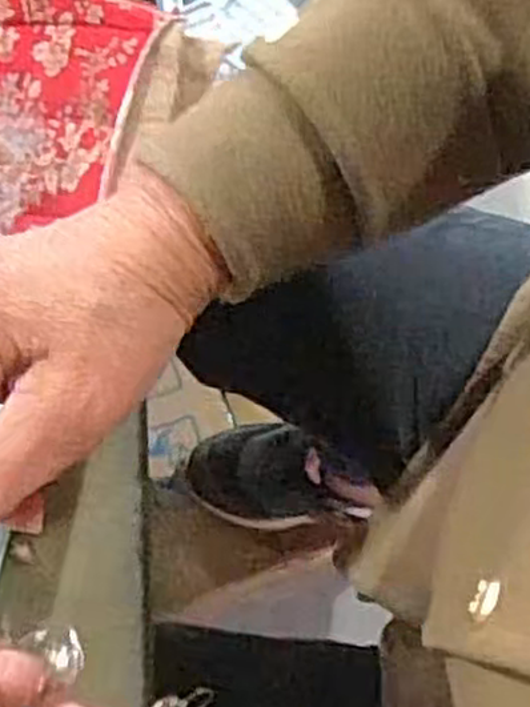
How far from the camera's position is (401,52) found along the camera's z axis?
0.27 m

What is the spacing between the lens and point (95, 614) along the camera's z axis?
370mm

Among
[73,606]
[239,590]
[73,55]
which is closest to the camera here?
[73,606]

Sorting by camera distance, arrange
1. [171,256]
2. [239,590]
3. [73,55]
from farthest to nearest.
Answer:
[239,590], [73,55], [171,256]

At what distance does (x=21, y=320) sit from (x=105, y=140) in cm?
19.8

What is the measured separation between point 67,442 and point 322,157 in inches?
4.29

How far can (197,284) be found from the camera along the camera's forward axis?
0.27 m

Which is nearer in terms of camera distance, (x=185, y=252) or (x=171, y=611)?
(x=185, y=252)

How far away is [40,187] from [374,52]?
0.650ft

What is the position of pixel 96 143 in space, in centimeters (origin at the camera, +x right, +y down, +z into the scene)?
(-7.7, -9.6, 41.4)

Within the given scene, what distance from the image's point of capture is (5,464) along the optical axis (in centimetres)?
23.3

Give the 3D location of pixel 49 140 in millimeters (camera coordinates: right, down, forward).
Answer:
(-99, -98, 418)

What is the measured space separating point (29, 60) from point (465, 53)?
240 millimetres

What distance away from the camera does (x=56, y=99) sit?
0.42 meters

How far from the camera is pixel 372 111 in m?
0.27

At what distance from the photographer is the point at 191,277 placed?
268mm

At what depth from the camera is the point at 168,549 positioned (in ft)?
2.92

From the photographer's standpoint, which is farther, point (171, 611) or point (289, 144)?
point (171, 611)

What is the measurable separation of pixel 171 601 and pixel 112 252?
66.9cm

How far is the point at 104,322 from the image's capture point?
9.68 inches

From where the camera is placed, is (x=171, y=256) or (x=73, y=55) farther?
(x=73, y=55)

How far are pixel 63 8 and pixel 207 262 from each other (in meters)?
0.23

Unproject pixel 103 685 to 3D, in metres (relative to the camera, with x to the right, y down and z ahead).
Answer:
(-0.061, 0.123, 0.363)
